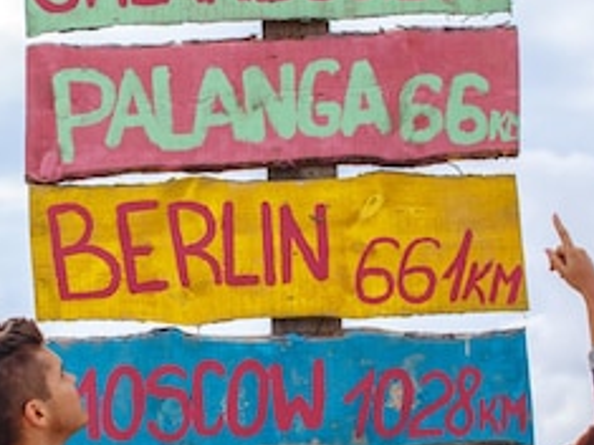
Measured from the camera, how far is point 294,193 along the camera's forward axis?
235 inches

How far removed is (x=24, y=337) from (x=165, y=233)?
2.04 m

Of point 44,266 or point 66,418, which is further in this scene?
point 44,266

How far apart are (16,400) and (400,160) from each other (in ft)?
8.28

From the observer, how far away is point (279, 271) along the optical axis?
5.93 m

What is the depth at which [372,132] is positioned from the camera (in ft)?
19.9

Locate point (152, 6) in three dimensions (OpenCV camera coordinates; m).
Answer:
(-0.50, -0.75, 6.00)

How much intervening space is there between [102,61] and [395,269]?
125 cm

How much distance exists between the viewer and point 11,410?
3824mm

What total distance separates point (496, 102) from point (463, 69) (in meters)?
0.16

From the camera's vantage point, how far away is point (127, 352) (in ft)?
19.1

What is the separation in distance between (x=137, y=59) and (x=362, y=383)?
4.50 ft

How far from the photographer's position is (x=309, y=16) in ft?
19.9

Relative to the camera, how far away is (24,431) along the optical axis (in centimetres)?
383

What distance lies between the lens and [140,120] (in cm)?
594

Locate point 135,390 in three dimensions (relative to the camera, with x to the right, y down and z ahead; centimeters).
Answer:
(-55, 57, 580)

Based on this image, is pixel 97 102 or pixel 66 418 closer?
pixel 66 418

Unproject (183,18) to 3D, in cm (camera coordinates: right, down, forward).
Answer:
(-40, -71, 600)

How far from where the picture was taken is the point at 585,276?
496 centimetres

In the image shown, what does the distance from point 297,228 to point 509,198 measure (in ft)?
2.54

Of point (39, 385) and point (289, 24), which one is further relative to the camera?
point (289, 24)
